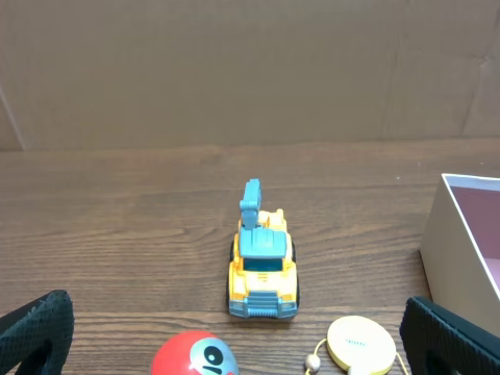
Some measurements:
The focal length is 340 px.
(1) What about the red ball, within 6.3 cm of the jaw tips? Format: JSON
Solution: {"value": false}
